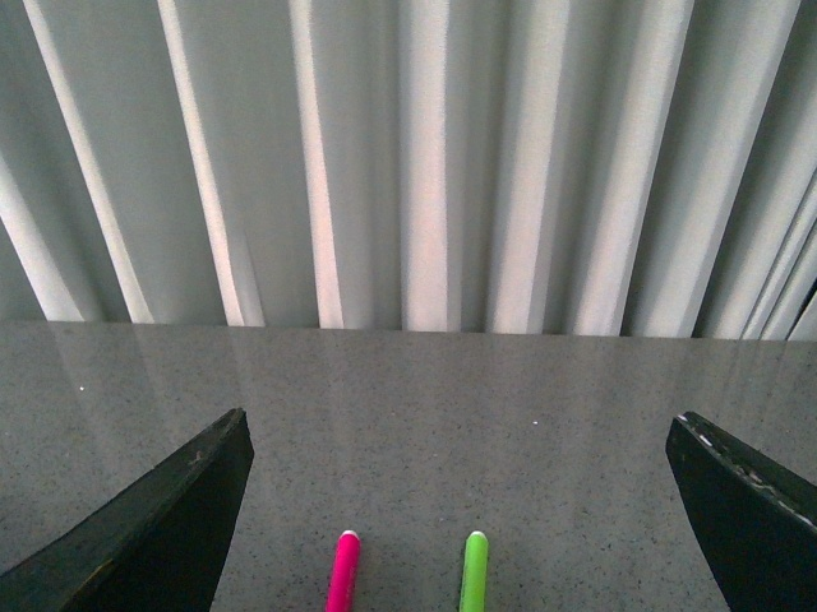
The pink pen at [341, 587] is on the left or the right of the end effector?

left

Along the approach direction, how far is the pink pen at [341, 587] past the fingertips? Measure in centimetres.

12.7

Give the depth of the green marker at [478, 568] relative to the camera. Measure in centimetres.

35.5

From the hand camera, give the pink pen at [341, 587]'s vertical offset from the gripper centerline. Measure in centimetres.

26.4 down

I'm the arm. In my wrist camera, how far is the green marker at [478, 568] above or below where I'm pointing? Measure in centimetres.

26.4 down

How far should the hand move laterally to line up with the green marker at [478, 568]? Measure in centimetres.

4.0 to the right

